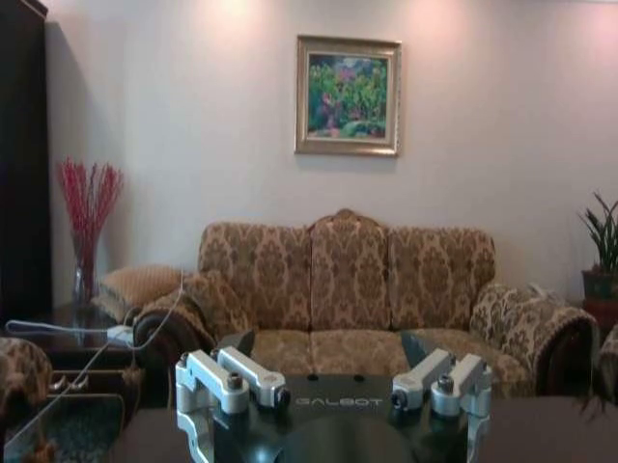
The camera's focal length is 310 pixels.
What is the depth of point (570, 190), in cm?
245.3
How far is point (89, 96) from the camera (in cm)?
228.0
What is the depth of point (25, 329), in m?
1.687
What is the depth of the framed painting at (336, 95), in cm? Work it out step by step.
True span ≈ 77.5 cm
Endpoints: (296, 95), (400, 96)
Span in the image = √((400 - 296)² + (96 - 95)²) = 104 px
Depth = focal length · true span / span in the image = 310 · 77.5 / 104 = 231.0 cm
